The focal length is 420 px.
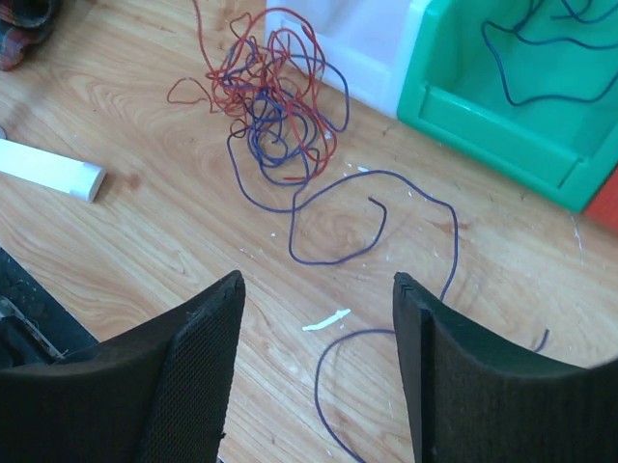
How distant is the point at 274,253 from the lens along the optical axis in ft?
0.970

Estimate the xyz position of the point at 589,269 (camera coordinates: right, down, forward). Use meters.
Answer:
(0.160, 0.022, 0.225)

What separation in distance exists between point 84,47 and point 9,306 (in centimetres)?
26.2

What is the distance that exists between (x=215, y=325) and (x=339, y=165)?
0.204 metres

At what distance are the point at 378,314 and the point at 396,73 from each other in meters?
0.149

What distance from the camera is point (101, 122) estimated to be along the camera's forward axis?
394 mm

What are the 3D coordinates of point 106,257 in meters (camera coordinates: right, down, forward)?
(-0.164, 0.021, 0.347)

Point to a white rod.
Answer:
(21,163)

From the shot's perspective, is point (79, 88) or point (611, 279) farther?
point (79, 88)

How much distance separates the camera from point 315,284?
0.279 meters

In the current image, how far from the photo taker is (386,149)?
0.289 metres

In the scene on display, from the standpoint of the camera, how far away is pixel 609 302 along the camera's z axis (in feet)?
0.712

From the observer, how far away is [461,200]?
0.856 feet

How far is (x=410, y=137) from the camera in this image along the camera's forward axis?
0.935 feet

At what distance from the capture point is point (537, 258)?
9.28 inches

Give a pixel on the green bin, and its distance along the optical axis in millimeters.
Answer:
(481,146), 232 millimeters

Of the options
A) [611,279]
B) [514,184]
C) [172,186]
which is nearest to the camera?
[611,279]

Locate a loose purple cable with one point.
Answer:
(413, 185)

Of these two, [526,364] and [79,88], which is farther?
[79,88]

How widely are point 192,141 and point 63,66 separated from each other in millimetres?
201
